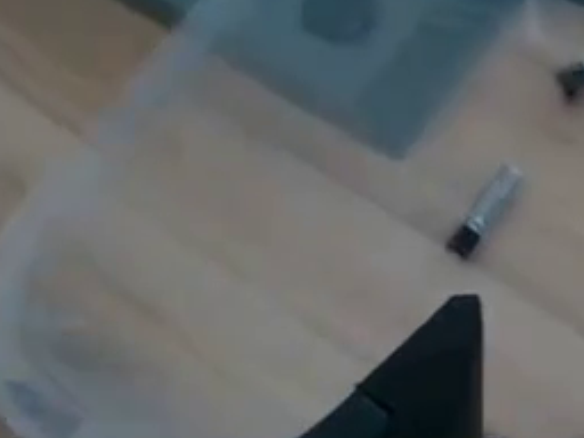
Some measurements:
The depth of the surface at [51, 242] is 17.8 centimeters.
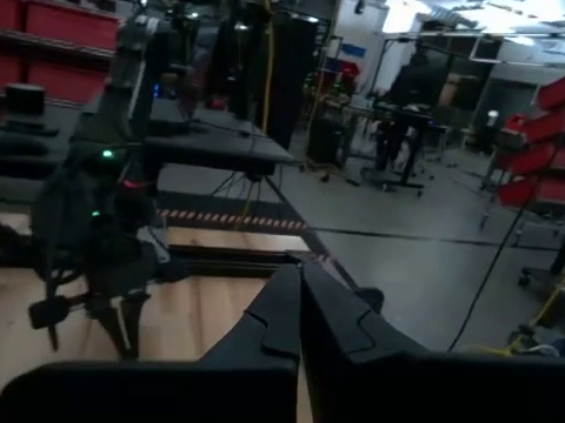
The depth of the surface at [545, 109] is 355.8 centimeters.
